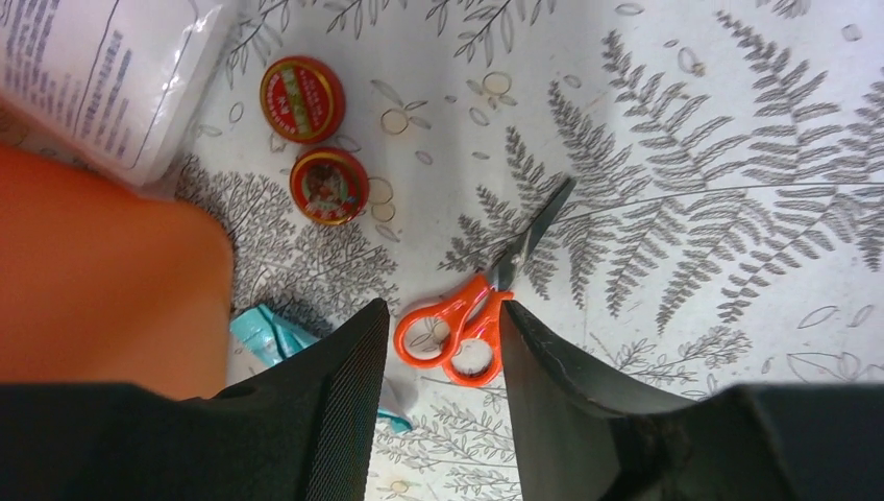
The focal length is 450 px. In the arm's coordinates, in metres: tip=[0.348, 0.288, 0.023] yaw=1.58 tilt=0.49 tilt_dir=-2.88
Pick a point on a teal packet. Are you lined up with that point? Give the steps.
Teal packet: at (266, 329)
Where the gripper would land: (450, 287)
Offset right in the picture ~ -0.072 m
Offset up in the picture ~ -0.020 m
Picture right, in the arm's axes = (cos(yaw), sin(yaw)) = (cos(1.58), sin(1.58)) = (-0.009, 1.000)
Picture up, in the arm's axes = (-sin(yaw), cos(yaw)) = (-1.000, -0.009)
Move = offset right * picture right + offset up * picture up = -0.072 * (-0.009, 1.000) + (-0.020) * (-1.000, -0.009) = (0.021, -0.072) m
Goal = tip + move = (0.348, 0.288) + (0.021, -0.072) = (0.369, 0.216) m
Distance to move = sqrt(0.021**2 + (-0.072)**2) = 0.075 m
Lined up (within 0.02 m)? 0.075 >= 0.02, so no
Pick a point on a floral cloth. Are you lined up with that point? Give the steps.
Floral cloth: at (678, 157)
Where the gripper would land: (450, 287)
Offset right in the picture ~ 0.070 m
Offset up in the picture ~ 0.049 m
Picture right, in the arm's axes = (cos(yaw), sin(yaw)) = (cos(1.58), sin(1.58)) = (-0.009, 1.000)
Picture up, in the arm's axes = (-sin(yaw), cos(yaw)) = (-1.000, -0.009)
Move = offset right * picture right + offset up * picture up = 0.070 * (-0.009, 1.000) + 0.049 * (-1.000, -0.009) = (-0.050, 0.070) m
Goal = tip + move = (0.348, 0.288) + (-0.050, 0.070) = (0.298, 0.358) m
Distance to move = sqrt((-0.050)**2 + 0.070**2) = 0.086 m
Lined up (within 0.02 m)? 0.086 >= 0.02, so no
